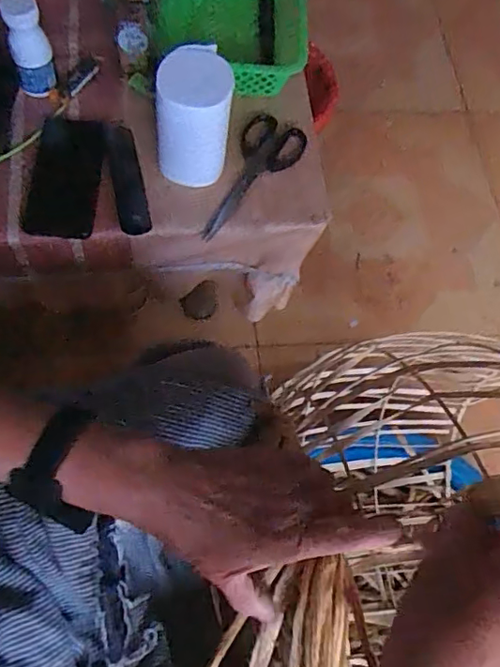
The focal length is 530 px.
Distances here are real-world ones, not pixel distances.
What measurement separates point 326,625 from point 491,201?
1.07m

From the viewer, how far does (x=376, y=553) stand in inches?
15.54

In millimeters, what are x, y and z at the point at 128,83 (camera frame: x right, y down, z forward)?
(-158, -325, 688)

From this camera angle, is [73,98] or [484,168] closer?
[73,98]

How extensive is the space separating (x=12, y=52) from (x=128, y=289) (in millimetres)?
309

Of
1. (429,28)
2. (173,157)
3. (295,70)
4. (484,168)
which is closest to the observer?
(173,157)

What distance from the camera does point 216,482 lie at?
0.37 m

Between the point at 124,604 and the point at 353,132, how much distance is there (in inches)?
43.72

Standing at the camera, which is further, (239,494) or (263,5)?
(263,5)

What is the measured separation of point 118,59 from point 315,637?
677 mm

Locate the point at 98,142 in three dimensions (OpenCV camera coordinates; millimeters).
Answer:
(-183, -229, 632)

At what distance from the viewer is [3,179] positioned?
0.61 meters

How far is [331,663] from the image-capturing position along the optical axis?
374mm

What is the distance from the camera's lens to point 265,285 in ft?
2.39

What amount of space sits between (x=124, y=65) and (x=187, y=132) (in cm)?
20.3

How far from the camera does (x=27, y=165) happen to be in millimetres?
624

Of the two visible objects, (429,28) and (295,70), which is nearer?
(295,70)

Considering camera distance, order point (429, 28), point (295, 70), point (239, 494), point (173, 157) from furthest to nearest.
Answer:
point (429, 28) → point (295, 70) → point (173, 157) → point (239, 494)

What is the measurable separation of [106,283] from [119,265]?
49 millimetres

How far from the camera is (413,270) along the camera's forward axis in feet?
3.71

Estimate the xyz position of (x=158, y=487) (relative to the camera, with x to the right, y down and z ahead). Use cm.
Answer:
(-6.4, 10.6, 36.5)

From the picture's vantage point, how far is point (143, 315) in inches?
37.72

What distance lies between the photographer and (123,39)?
64.7 centimetres
